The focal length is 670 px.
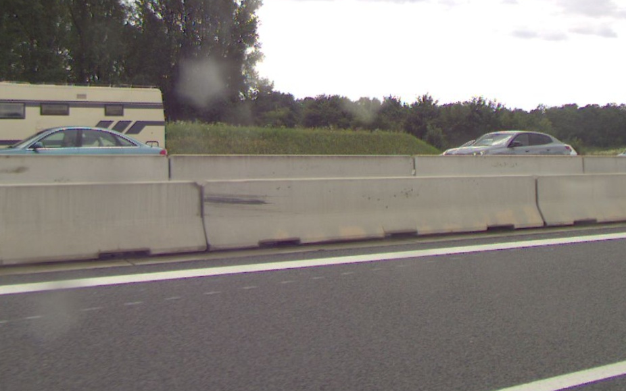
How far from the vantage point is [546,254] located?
27.8 feet

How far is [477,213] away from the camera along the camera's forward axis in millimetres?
10599

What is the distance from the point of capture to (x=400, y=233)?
980cm

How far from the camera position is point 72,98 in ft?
79.2

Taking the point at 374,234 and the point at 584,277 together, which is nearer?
the point at 584,277

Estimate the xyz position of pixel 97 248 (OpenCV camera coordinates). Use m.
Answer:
(-2.40, 0.56, 7.31)

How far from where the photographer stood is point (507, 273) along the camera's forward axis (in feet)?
23.5

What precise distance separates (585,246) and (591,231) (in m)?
1.31

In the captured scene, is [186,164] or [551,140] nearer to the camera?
[186,164]

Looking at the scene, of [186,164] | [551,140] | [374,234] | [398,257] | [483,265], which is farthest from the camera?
[551,140]

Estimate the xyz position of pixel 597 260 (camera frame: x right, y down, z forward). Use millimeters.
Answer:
(3319, 705, 8186)

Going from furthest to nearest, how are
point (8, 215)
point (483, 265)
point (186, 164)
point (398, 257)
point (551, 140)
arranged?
point (551, 140) → point (186, 164) → point (398, 257) → point (483, 265) → point (8, 215)

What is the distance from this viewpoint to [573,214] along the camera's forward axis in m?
11.8

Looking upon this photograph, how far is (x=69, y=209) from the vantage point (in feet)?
23.9

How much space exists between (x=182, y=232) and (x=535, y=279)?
3.91 meters

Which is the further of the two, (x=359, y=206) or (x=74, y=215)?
(x=359, y=206)

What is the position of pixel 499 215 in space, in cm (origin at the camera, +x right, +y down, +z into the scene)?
(292, 28, 1084)

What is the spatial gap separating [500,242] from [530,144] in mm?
12971

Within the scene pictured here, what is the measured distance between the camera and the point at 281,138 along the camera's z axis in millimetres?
53036

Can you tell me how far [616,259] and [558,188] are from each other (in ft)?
12.1

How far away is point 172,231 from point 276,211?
1.47 m

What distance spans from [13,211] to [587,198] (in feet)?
31.4

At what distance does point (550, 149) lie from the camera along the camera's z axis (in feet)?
71.3
